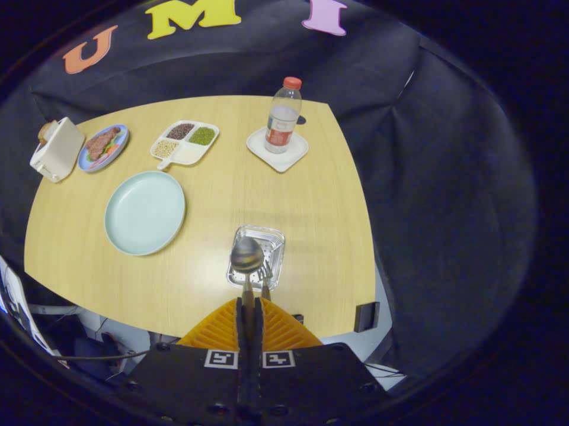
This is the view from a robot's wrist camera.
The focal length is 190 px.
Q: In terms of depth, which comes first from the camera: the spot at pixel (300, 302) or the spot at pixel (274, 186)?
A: The spot at pixel (300, 302)
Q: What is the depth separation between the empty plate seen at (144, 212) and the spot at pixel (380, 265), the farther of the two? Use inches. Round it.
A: 26 inches
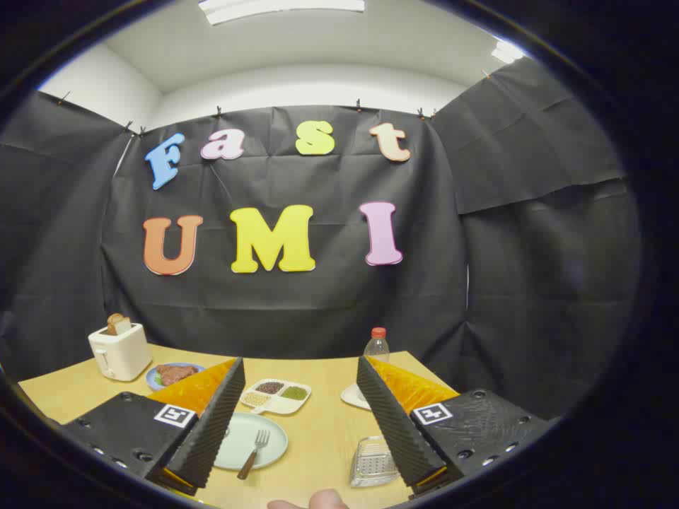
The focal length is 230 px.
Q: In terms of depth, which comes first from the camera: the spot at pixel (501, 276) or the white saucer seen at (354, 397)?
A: The white saucer seen at (354, 397)
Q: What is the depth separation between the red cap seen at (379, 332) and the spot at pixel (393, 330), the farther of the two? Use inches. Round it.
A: 18 inches
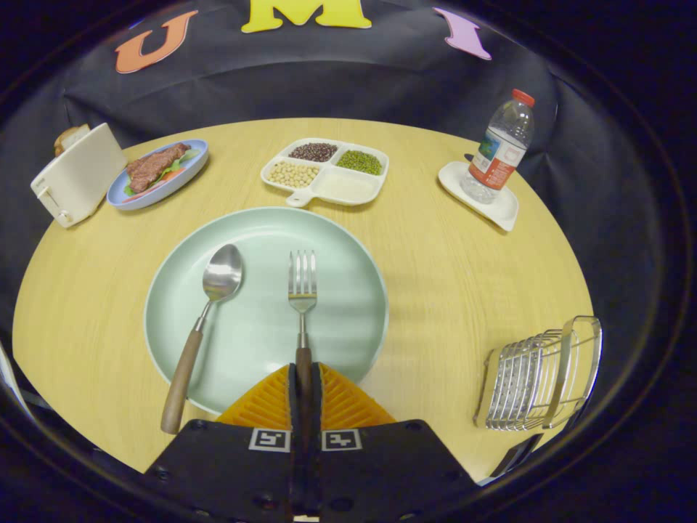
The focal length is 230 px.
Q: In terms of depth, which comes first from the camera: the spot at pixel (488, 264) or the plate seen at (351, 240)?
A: The plate seen at (351, 240)
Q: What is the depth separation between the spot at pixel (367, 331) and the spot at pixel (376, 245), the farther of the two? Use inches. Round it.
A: 3 inches
